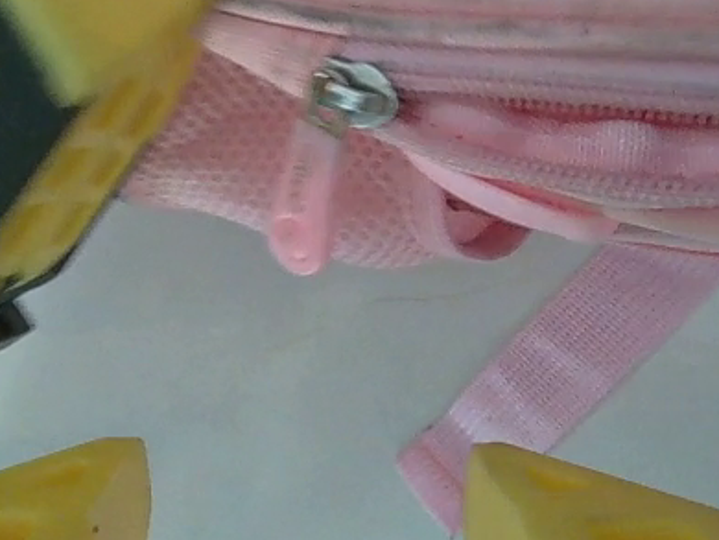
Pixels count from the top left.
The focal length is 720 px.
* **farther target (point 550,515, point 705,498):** Point 705,498.
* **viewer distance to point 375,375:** 8.9 inches.
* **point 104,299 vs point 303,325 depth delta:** 2.1 inches.
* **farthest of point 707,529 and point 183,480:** Point 183,480.
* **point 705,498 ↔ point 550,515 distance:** 4.9 inches.
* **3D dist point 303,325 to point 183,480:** 3.1 inches.
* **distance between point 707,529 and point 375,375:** 6.1 inches.
